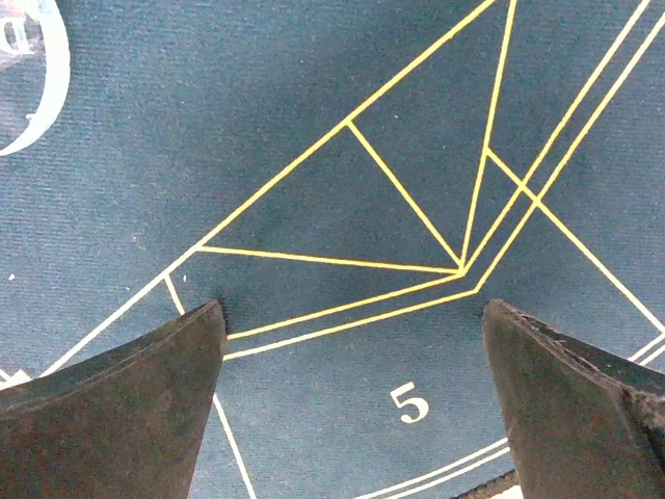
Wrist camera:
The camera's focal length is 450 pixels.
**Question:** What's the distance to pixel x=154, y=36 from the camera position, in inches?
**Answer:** In this image, the depth of pixel x=154, y=36 is roughly 4.8 in.

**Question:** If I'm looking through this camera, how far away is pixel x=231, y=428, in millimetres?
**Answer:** Relative to the camera, pixel x=231, y=428 sits at a depth of 166 mm.

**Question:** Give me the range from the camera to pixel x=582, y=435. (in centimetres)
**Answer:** The estimated depth of pixel x=582, y=435 from the camera is 8.1 cm.

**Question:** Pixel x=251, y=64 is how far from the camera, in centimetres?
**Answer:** Relative to the camera, pixel x=251, y=64 sits at a depth of 12.5 cm.

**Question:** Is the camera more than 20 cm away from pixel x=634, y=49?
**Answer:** Nope.

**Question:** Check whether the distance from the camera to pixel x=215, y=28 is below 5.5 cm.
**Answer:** Nope.

